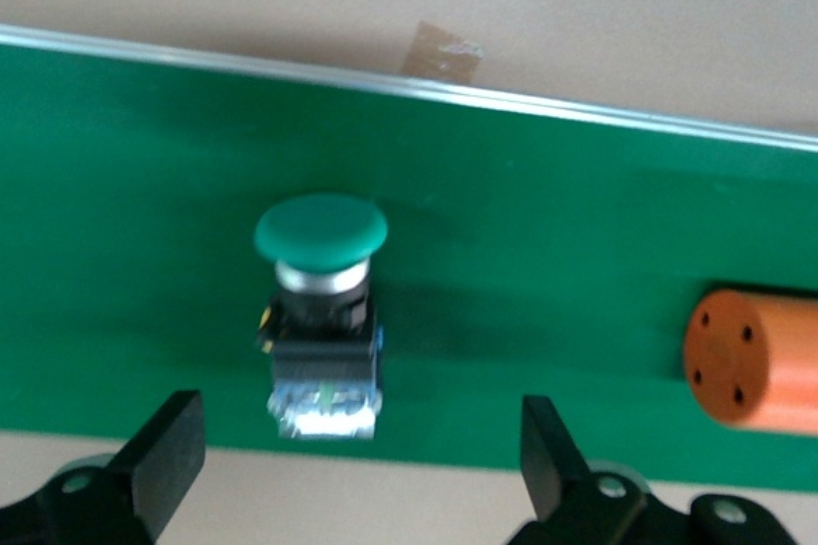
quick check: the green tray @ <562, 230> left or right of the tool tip Right.
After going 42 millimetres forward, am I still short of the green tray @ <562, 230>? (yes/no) No.
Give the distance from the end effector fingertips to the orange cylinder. 128 millimetres.
